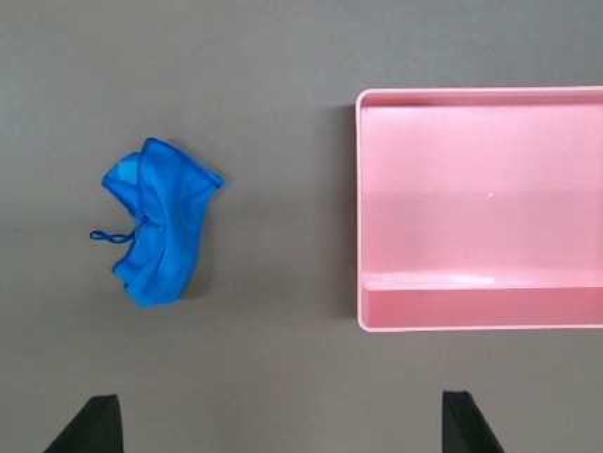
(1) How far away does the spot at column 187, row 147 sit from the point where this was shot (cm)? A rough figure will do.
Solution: 63
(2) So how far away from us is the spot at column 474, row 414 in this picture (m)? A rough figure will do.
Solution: 0.13
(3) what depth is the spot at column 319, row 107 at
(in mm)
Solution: 607
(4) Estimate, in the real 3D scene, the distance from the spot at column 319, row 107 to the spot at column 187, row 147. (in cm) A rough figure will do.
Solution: 16
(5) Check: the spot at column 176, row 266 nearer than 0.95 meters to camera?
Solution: yep
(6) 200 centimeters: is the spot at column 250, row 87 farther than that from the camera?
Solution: nope
